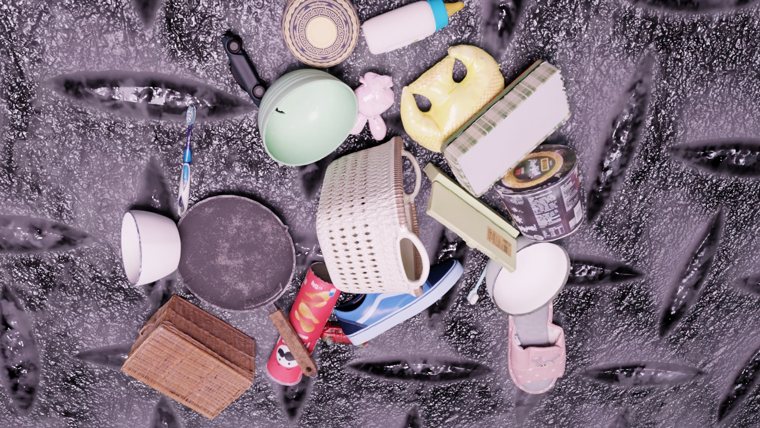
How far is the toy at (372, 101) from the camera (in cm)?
82.1
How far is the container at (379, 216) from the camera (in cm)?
80.6
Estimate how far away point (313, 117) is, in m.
0.746
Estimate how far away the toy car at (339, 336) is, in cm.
101.5
